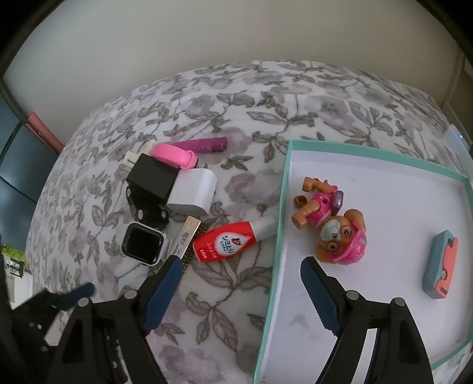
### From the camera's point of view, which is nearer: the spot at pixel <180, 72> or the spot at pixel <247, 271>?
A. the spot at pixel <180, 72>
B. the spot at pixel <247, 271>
B

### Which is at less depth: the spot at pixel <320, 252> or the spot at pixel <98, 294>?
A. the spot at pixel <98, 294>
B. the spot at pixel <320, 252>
B

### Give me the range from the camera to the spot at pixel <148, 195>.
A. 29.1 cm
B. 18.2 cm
B

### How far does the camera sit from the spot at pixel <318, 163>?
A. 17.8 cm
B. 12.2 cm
A

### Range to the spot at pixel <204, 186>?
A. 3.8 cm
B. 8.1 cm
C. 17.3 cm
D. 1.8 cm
C

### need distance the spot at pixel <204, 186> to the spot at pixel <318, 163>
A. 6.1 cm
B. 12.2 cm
B

